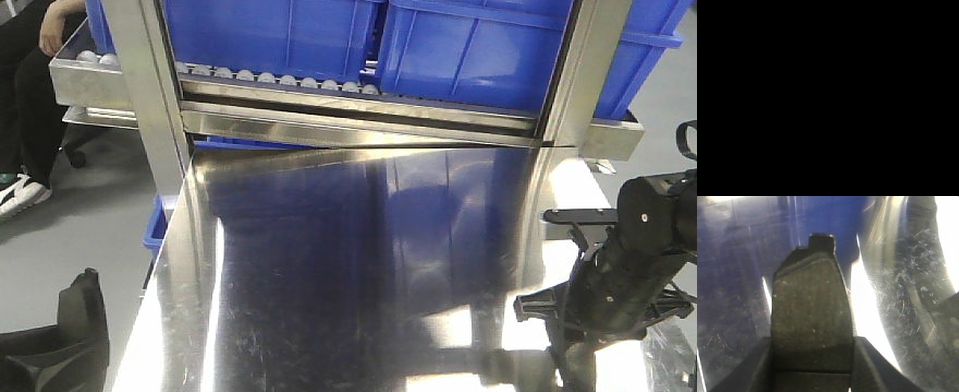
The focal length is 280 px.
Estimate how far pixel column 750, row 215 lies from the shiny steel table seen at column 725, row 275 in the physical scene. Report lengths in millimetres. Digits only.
141

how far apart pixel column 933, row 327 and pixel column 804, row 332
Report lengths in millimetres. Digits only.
319

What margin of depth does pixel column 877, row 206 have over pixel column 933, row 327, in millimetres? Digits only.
174

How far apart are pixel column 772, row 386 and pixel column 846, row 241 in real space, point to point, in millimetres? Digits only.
385

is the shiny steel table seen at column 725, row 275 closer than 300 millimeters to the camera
No

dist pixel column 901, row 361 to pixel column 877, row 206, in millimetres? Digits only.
340

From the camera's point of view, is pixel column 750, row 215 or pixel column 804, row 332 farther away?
pixel column 750, row 215

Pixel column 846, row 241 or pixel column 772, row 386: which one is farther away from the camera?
pixel column 846, row 241

